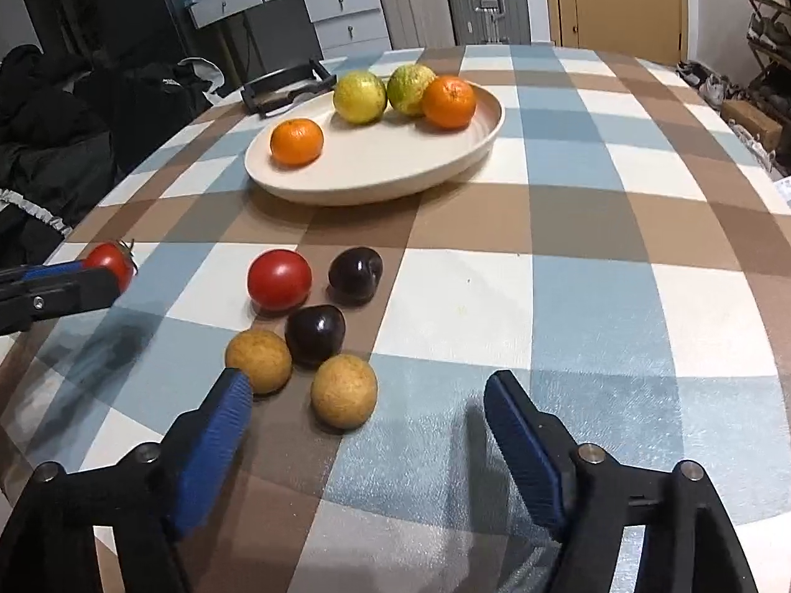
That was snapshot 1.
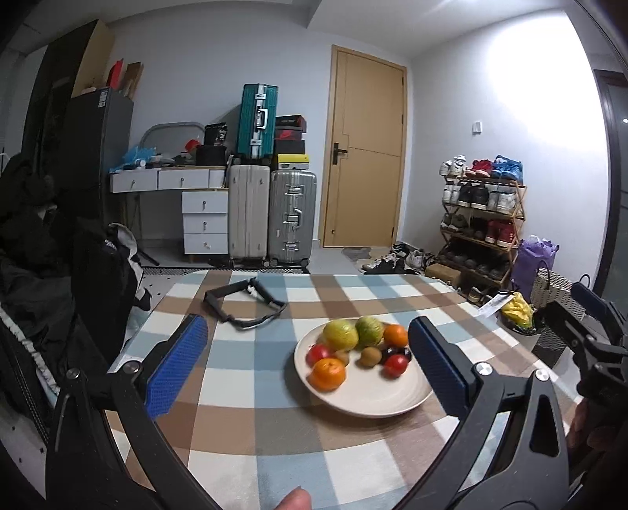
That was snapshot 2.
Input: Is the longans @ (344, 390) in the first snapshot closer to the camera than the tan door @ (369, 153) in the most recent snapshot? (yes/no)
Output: yes
